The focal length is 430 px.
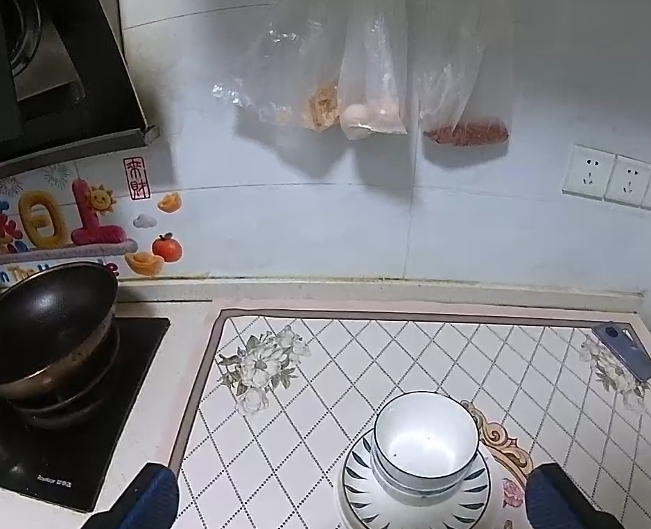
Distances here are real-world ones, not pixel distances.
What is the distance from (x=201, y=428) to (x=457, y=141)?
21.39 inches

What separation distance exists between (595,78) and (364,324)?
57.0cm

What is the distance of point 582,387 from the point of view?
0.58 m

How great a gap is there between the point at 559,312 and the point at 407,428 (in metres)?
0.49

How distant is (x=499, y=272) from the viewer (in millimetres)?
740

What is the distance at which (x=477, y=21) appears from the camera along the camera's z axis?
1.549 ft

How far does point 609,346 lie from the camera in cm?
65.5

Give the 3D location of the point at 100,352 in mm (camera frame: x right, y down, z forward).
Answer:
(-337, 117, 559)

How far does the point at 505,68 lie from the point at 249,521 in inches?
26.60

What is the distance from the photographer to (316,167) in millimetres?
653

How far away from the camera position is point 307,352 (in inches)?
26.40

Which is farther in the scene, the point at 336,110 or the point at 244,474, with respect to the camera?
the point at 336,110

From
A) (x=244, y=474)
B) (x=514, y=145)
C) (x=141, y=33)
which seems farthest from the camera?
(x=514, y=145)

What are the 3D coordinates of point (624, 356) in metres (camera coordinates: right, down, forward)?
(0.550, 0.146, 0.630)

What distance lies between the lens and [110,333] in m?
0.60

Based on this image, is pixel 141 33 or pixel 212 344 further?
pixel 212 344

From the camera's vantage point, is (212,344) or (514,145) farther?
(212,344)

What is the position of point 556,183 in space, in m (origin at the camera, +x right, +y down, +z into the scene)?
(0.377, -0.150, 0.627)

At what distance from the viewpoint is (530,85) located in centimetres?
54.2

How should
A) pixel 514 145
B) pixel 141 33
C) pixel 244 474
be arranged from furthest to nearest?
pixel 514 145 → pixel 141 33 → pixel 244 474

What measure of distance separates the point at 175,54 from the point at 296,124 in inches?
8.80

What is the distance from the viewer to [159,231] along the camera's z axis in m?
0.73

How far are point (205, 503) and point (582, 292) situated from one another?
0.77 meters
